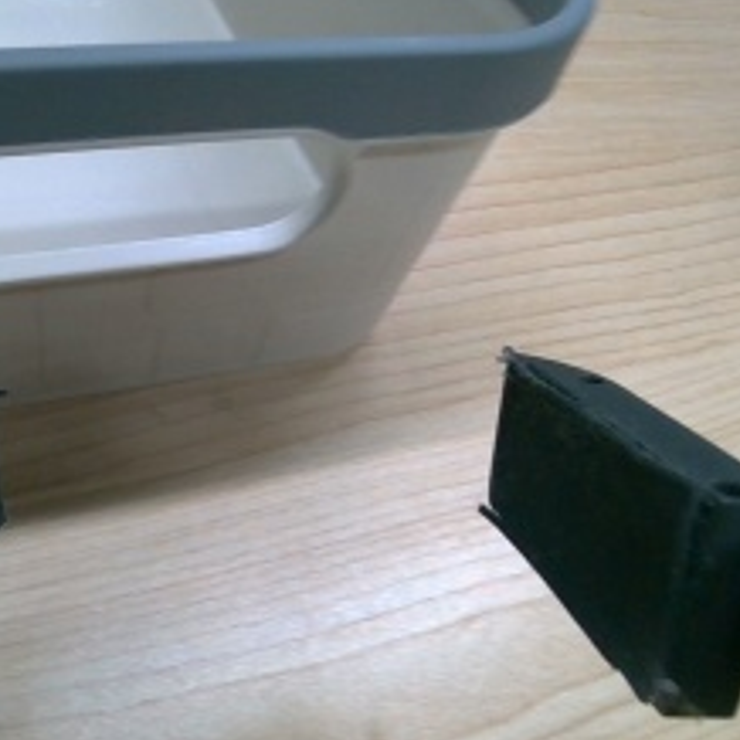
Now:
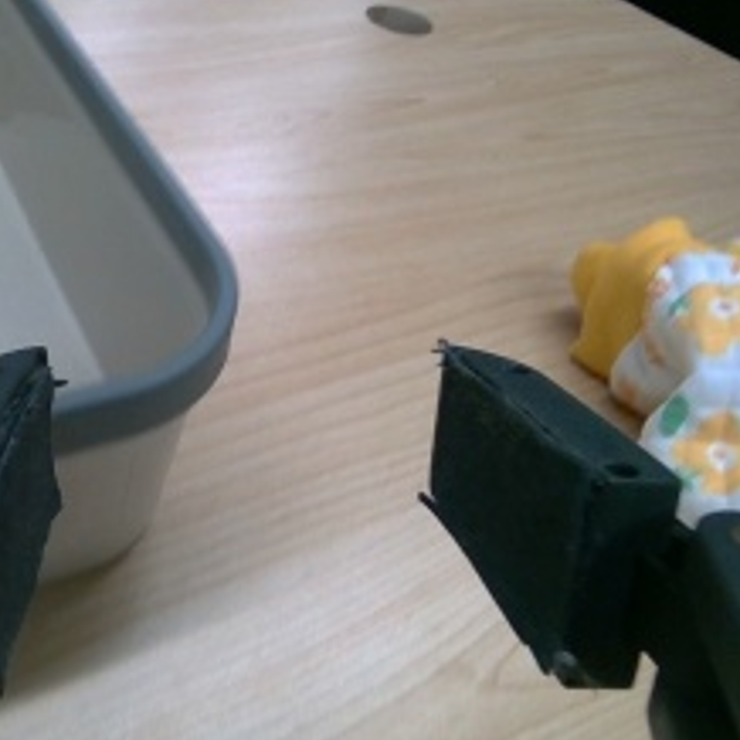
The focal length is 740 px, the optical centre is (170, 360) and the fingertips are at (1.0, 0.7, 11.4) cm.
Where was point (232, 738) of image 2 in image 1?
[464, 563]
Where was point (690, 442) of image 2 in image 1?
out of view
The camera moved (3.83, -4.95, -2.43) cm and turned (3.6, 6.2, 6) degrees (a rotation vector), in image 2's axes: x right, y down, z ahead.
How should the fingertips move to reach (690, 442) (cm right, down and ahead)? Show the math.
In image 1: out of view, so can't triangulate
Depth ≈ 22.9 cm
Right of the camera ≈ 16.3 cm
Down from the camera ≈ 2.6 cm
Offset = (right, down, depth) - fingertips = (16.3, 2.6, 22.9) - (1.0, 0.7, 11.4) = (15.3, 1.9, 11.5) cm
Between the fingers? no
